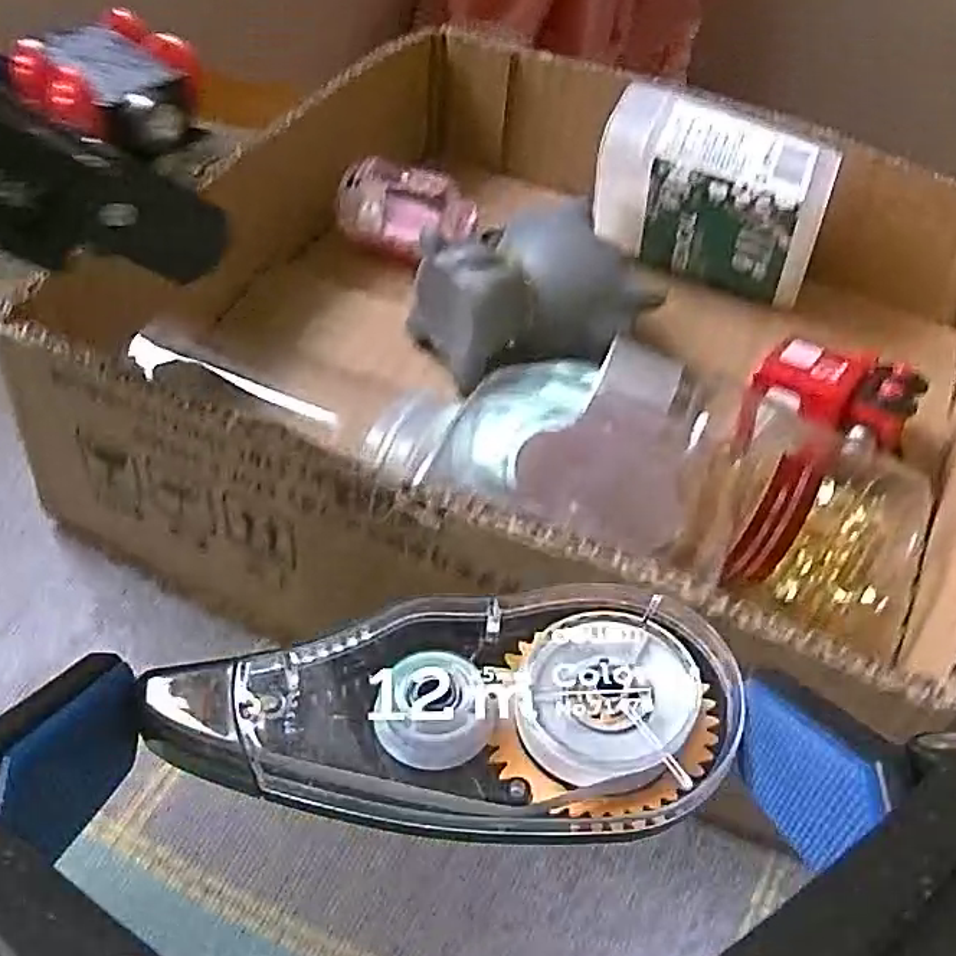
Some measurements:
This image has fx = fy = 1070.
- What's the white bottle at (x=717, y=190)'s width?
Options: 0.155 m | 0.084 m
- 0.084 m
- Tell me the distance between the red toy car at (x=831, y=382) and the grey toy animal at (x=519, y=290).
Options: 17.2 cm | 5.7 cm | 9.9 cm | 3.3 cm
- 9.9 cm
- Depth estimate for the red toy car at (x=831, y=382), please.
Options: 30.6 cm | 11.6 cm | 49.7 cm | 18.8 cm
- 30.6 cm
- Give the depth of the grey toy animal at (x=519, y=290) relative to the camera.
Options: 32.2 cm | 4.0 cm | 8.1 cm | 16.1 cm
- 32.2 cm
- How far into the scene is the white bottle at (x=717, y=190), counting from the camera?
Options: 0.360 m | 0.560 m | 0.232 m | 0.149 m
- 0.360 m
